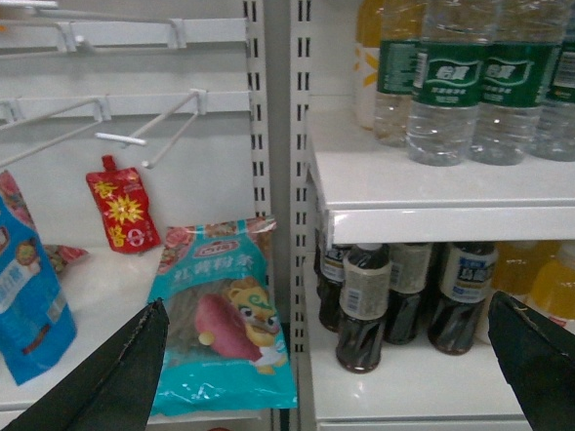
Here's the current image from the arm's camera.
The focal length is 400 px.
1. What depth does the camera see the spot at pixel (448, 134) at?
15.7 inches.
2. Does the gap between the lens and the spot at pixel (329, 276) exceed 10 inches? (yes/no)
Yes.
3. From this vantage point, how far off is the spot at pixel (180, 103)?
23.7 inches.
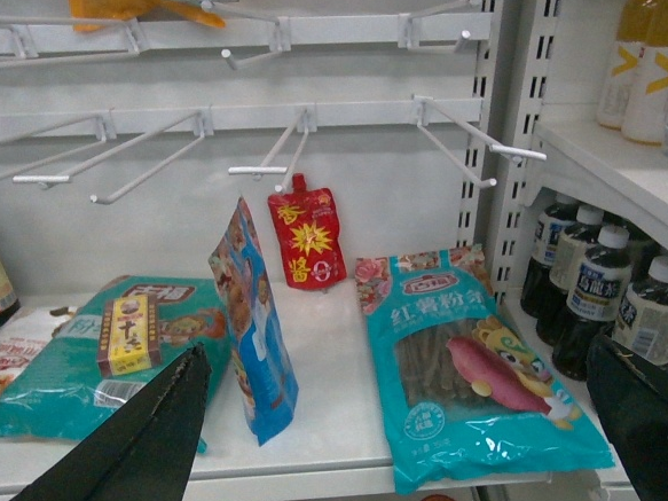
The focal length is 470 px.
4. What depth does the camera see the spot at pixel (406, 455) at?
16.8 inches.
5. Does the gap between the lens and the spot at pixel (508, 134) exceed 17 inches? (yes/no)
Yes.
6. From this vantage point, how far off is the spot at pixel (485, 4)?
22.7 inches.
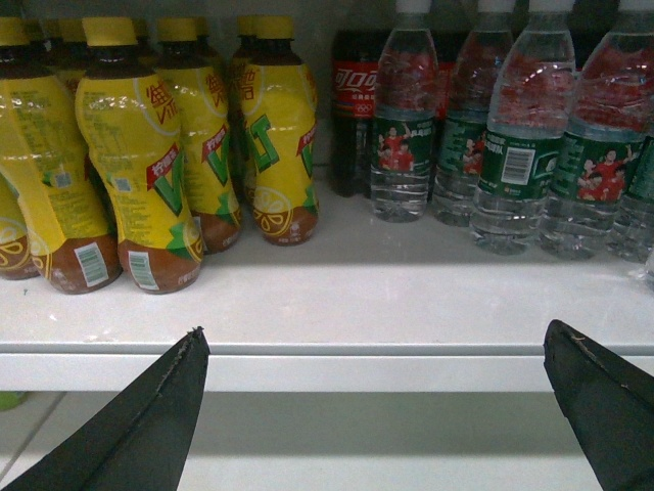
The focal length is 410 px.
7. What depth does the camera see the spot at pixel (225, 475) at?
18.9 inches.
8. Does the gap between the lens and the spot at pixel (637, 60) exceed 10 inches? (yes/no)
Yes.
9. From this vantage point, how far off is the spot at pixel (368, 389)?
12.0 inches.
